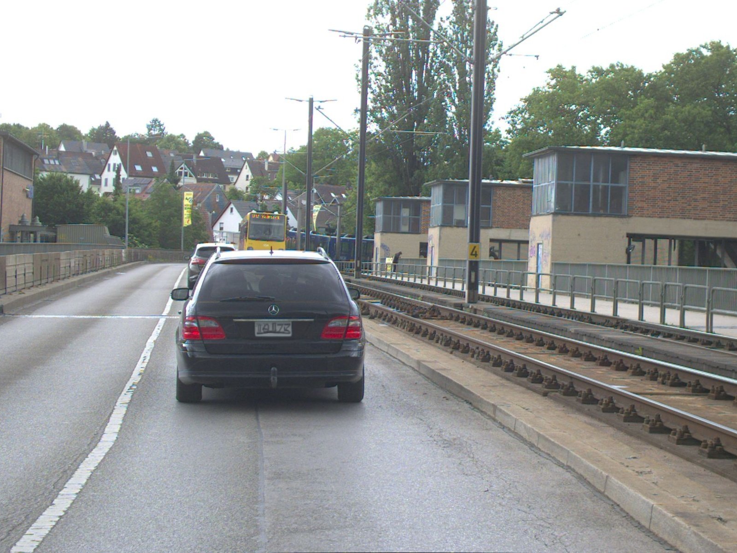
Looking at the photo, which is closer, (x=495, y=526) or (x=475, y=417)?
(x=495, y=526)

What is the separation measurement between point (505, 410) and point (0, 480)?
498 centimetres

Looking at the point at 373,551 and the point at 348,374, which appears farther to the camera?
the point at 348,374

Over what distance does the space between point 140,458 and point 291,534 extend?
307 cm

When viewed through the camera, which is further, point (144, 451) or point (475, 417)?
point (475, 417)

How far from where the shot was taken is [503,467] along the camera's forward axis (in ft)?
36.6

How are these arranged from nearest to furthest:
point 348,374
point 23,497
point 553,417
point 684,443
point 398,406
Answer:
point 23,497 → point 684,443 → point 553,417 → point 348,374 → point 398,406

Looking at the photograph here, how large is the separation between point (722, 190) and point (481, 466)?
49.8 metres

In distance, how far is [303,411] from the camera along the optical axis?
14510mm

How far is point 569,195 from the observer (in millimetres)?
58603

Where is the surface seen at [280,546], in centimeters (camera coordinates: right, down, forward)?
(-45, 138, 810)

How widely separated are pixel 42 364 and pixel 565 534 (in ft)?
37.9

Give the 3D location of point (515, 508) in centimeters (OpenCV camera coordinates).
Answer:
(88, 138, 942)

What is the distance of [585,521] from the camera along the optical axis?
8.86m

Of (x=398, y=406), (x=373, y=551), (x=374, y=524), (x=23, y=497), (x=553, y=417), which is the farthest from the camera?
(x=398, y=406)

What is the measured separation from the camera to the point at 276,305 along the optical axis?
45.1ft

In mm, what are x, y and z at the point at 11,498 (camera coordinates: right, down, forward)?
(-2134, 1319, 9471)

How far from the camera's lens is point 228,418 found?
45.9ft

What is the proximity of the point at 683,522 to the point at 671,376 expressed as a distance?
966 cm

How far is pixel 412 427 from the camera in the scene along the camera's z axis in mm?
13444

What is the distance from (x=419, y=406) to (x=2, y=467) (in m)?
5.34

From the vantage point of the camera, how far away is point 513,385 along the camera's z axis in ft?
51.7

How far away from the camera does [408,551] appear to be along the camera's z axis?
8.03m
